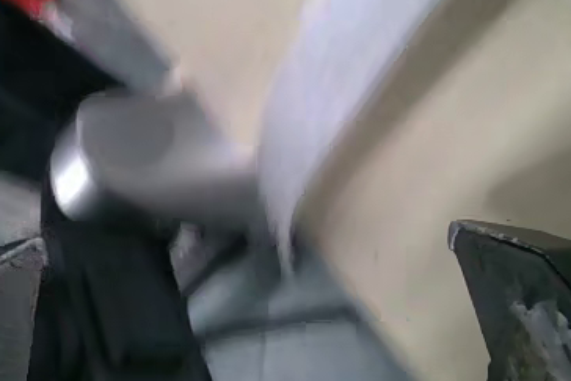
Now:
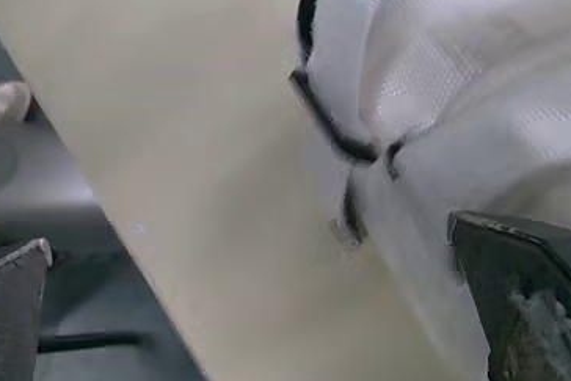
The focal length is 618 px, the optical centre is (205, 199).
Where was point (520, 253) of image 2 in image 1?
on the gripper
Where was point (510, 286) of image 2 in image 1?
on the gripper
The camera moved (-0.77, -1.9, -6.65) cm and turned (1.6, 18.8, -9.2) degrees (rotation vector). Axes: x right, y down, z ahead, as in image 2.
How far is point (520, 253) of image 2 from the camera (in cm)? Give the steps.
In image 1: it moves with the camera, so can't triangulate
Depth ≈ 8.2 cm
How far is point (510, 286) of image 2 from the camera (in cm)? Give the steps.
In image 1: it moves with the camera, so can't triangulate
Depth ≈ 8.5 cm
